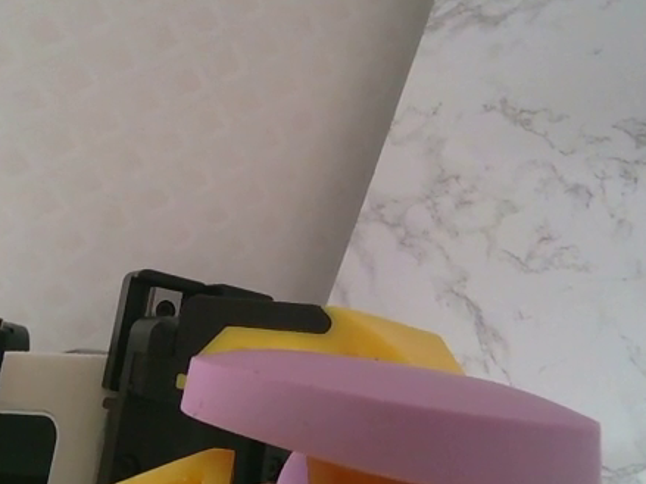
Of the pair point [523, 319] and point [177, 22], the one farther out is point [177, 22].
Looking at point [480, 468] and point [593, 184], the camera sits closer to point [480, 468].
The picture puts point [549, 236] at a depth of 46.1 cm.
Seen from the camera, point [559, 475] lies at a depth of 6.6 cm.
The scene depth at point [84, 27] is 56.3 cm.
